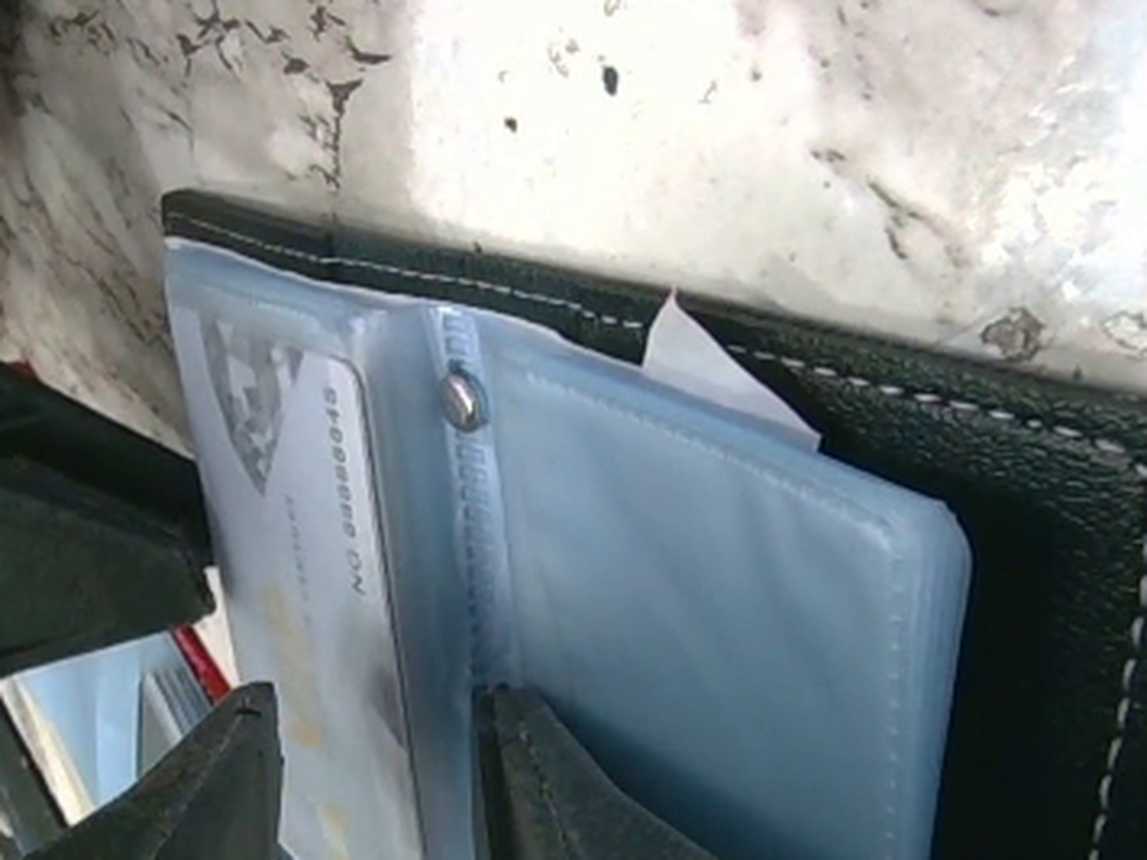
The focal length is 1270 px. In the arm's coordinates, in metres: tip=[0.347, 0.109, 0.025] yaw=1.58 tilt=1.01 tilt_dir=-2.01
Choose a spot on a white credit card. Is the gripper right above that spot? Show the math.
White credit card: at (279, 428)
Spot straight below the gripper: (399, 710)
Gap right in the picture ~ -0.025 m
Gap up in the picture ~ 0.027 m
Picture right, in the arm's axes = (cos(yaw), sin(yaw)) = (cos(1.58), sin(1.58)) = (-0.009, 1.000)
Picture up, in the arm's axes = (-sin(yaw), cos(yaw)) = (-1.000, -0.009)
Move = gap right * picture right + gap up * picture up = -0.025 * (-0.009, 1.000) + 0.027 * (-1.000, -0.009) = (-0.027, -0.025) m
Goal = tip + move = (0.347, 0.109) + (-0.027, -0.025) = (0.320, 0.084) m
Distance to move = sqrt((-0.027)**2 + (-0.025)**2) = 0.037 m
Lined up (within 0.02 m)? 0.037 >= 0.02, so no
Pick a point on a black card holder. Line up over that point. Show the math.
Black card holder: at (1096, 499)
Spot straight below the gripper: (399, 710)
Gap right in the picture ~ 0.070 m
Gap up in the picture ~ 0.052 m
Picture right, in the arm's axes = (cos(yaw), sin(yaw)) = (cos(1.58), sin(1.58)) = (-0.009, 1.000)
Picture up, in the arm's axes = (-sin(yaw), cos(yaw)) = (-1.000, -0.009)
Move = gap right * picture right + gap up * picture up = 0.070 * (-0.009, 1.000) + 0.052 * (-1.000, -0.009) = (-0.053, 0.070) m
Goal = tip + move = (0.347, 0.109) + (-0.053, 0.070) = (0.294, 0.179) m
Distance to move = sqrt((-0.053)**2 + 0.070**2) = 0.088 m
Already lined up (within 0.02 m)? 0.088 >= 0.02, so no
